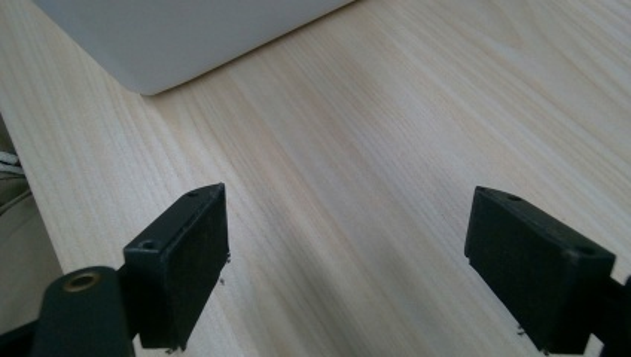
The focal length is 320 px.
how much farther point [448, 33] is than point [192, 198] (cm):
8.7
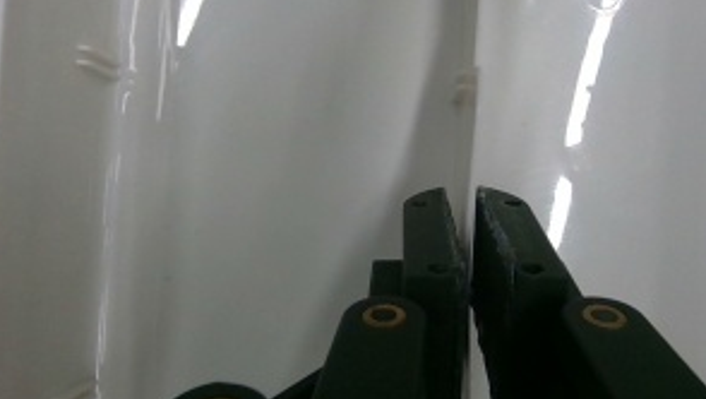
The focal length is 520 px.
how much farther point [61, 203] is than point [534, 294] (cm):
4.5
